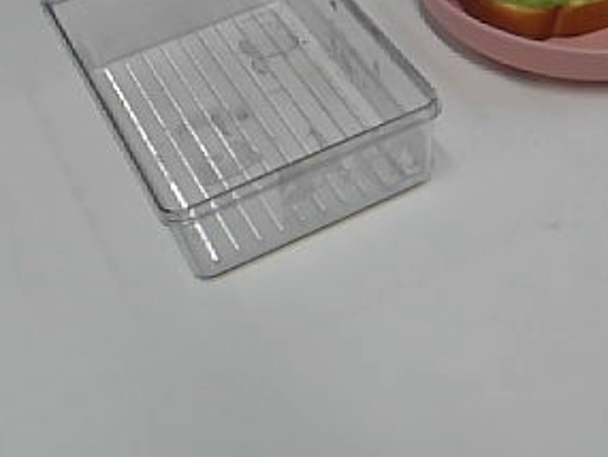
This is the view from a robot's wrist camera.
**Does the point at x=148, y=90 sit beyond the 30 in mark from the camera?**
No

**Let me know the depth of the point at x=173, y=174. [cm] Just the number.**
52.6

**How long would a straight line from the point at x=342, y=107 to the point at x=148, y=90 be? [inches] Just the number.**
4.2

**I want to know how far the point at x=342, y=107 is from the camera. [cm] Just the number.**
54.1

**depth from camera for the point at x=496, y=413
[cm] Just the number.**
40.7

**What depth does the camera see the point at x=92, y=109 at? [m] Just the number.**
0.567

